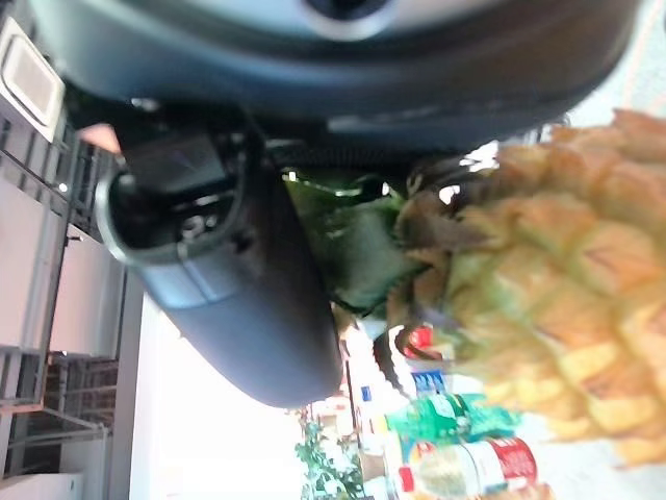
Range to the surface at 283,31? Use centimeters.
4.3 centimetres

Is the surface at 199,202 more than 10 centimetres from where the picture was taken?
No

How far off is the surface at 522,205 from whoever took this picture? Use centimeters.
7.8 centimetres

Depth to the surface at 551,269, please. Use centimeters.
7.4 centimetres

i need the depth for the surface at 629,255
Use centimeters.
6.8 centimetres

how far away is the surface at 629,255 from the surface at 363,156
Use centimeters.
6.3 centimetres

